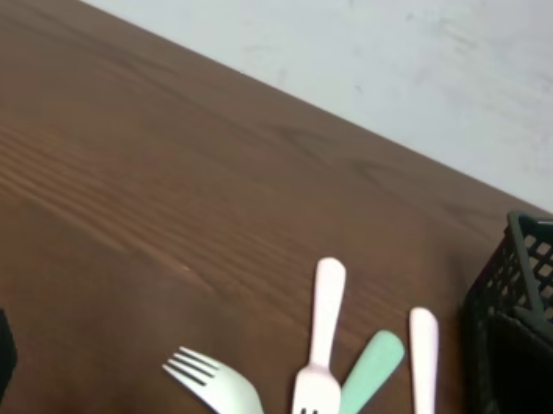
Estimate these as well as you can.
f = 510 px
Query: What lateral offset separates the white fork at [319, 389] from the gripper's fingertips?
Result: 0.045 m right
Query: Along the approach direction, how far is the white fork at [319, 389] past the fingertips?
Result: 0.138 m
Query: on the wrist cam picture how far up or down is the white fork at [319, 389] from where the fingers aim
Result: 0.185 m down
